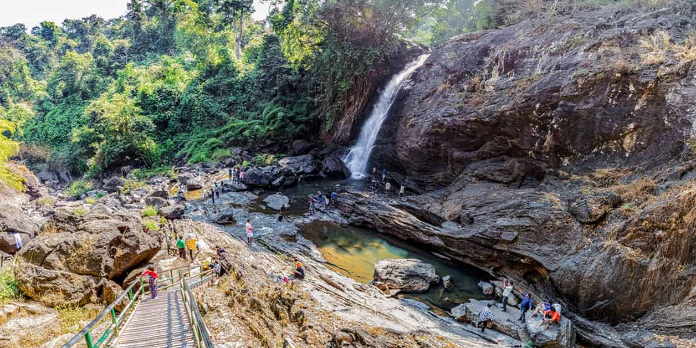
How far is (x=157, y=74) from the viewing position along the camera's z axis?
4310 cm

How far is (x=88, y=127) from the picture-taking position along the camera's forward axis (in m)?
37.7

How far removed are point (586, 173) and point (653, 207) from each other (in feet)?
13.9

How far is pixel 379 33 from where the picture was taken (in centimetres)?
2833

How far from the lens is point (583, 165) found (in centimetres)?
1506

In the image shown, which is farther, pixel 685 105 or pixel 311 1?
pixel 311 1

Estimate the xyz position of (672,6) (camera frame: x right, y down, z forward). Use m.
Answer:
(15.93, -8.23, 16.04)

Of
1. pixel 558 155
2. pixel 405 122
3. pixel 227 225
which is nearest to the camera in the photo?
pixel 558 155

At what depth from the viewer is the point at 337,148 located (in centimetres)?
3179

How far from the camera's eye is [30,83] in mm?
53373

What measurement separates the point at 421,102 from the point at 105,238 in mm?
20837

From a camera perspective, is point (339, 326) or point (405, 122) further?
point (405, 122)

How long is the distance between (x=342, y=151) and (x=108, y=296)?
23772 mm

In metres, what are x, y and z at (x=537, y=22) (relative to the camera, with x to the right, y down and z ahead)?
(12.32, -9.81, 21.22)

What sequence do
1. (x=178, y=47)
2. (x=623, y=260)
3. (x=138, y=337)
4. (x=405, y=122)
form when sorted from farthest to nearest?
(x=178, y=47) > (x=405, y=122) > (x=623, y=260) > (x=138, y=337)

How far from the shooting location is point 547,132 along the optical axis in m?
16.5

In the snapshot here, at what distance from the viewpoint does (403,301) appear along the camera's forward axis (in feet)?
40.9

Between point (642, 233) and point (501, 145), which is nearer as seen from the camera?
point (642, 233)

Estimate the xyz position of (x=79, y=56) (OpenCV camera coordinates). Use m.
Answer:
(-41.39, -18.15, 50.33)

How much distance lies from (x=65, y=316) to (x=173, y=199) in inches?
678

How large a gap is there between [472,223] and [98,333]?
14759mm

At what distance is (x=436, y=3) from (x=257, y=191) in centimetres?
2251

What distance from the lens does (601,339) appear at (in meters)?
9.70
